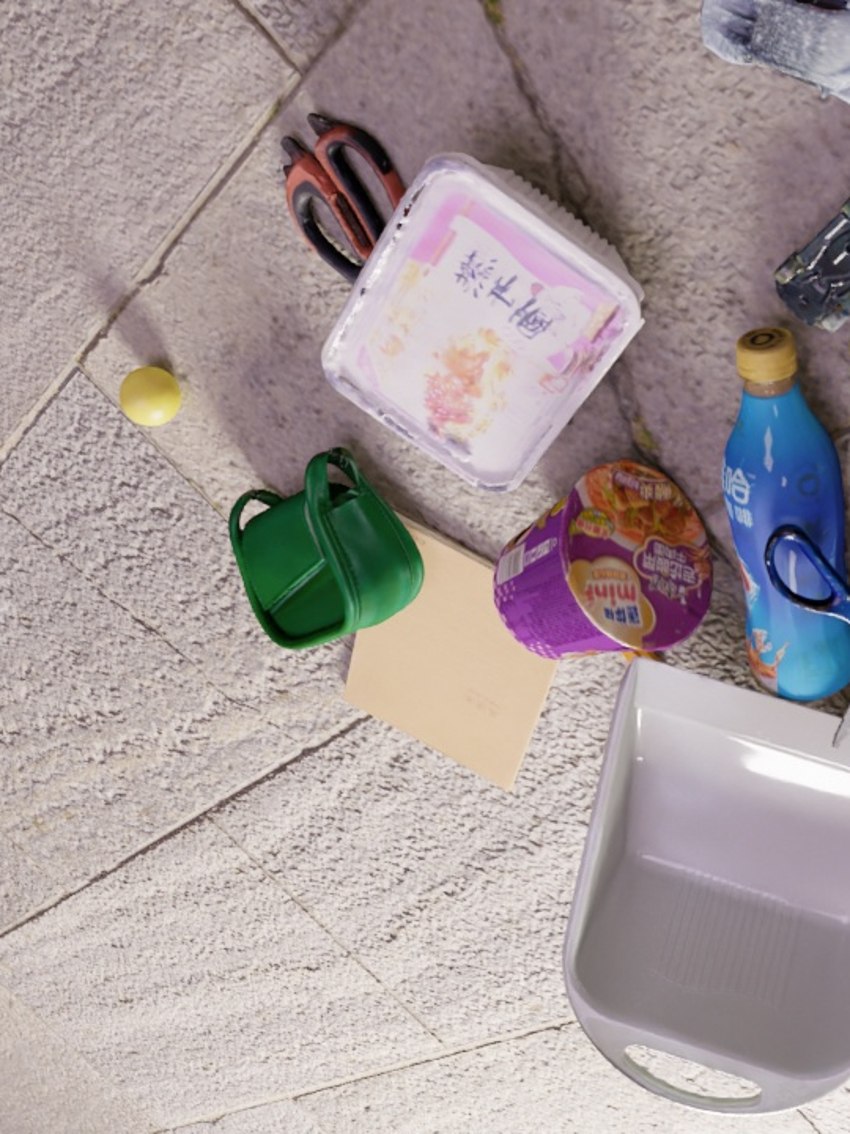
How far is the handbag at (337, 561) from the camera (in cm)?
97.1
